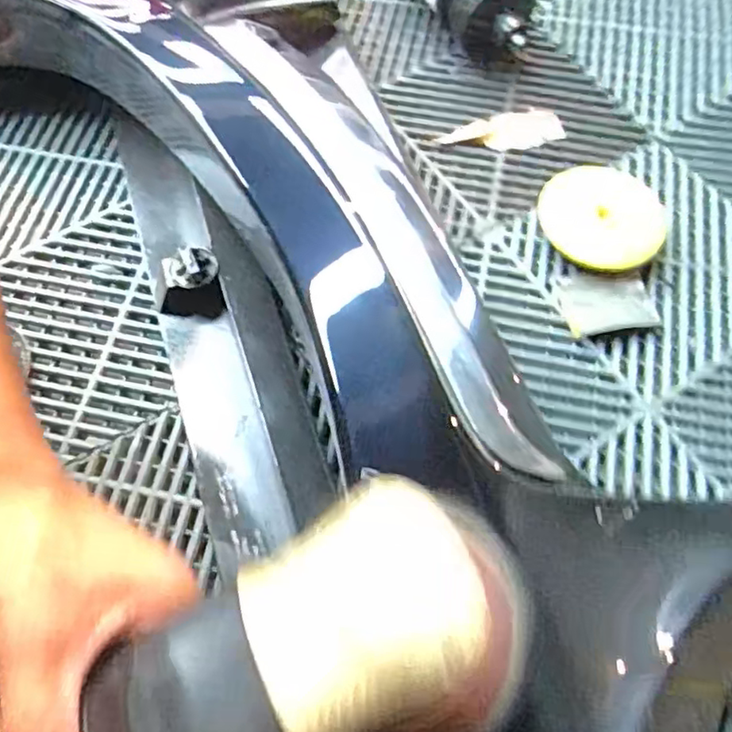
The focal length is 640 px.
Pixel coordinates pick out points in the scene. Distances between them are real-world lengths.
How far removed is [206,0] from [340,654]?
0.513 m

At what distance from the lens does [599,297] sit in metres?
0.516

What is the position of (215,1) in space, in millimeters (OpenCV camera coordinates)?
(-122, -296, 515)

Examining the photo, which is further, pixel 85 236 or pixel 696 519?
pixel 85 236

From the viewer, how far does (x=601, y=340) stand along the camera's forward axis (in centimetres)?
50.1

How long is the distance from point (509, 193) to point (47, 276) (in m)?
0.406

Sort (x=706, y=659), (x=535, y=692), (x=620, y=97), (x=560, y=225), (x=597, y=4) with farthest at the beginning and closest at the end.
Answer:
1. (x=597, y=4)
2. (x=620, y=97)
3. (x=560, y=225)
4. (x=706, y=659)
5. (x=535, y=692)

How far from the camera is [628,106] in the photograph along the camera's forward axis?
612 millimetres

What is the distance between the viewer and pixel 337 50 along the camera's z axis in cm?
56.7

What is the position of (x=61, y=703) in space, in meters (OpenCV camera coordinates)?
(-0.105, 0.116, 0.218)

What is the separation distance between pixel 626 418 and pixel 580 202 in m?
0.190

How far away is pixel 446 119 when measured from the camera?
0.600 meters

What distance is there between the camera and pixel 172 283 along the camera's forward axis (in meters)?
0.487

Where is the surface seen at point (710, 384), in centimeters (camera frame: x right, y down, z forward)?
(26.6, 1.4, 49.1)

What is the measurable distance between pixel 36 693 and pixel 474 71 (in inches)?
23.96

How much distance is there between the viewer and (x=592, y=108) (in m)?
0.612

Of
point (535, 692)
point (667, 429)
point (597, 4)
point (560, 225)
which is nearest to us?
point (535, 692)

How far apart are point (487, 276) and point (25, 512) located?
39.6 centimetres

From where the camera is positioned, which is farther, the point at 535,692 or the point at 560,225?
the point at 560,225

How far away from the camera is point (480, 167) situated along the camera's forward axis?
581mm

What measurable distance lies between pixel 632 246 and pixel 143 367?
1.311 feet

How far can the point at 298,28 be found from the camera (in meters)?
0.571
